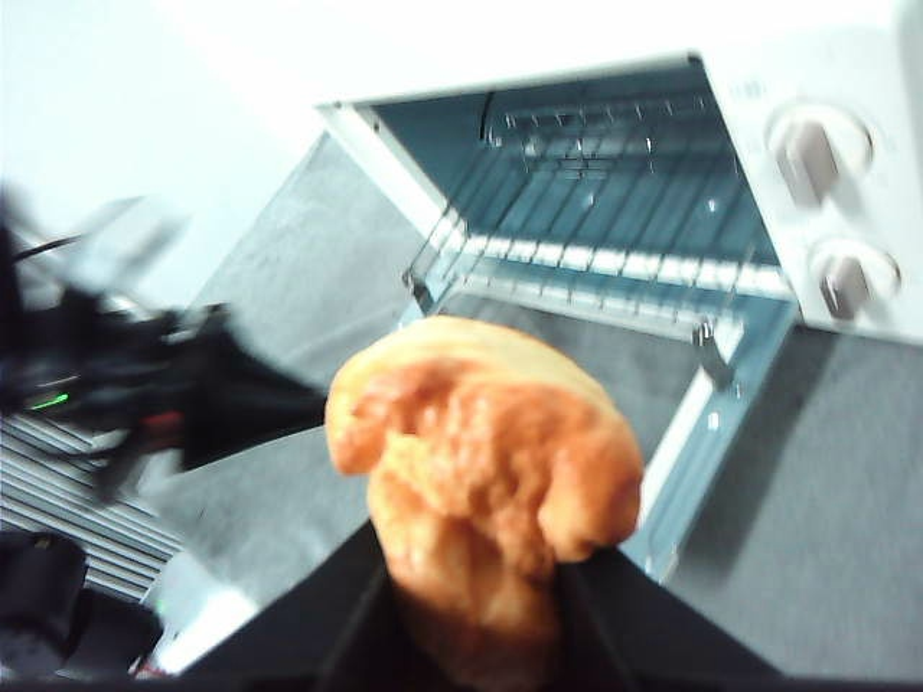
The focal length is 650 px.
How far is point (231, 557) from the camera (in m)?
0.54
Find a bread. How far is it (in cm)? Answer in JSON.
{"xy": [501, 457], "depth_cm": 8.4}
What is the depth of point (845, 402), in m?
0.34
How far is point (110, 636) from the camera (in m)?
0.50
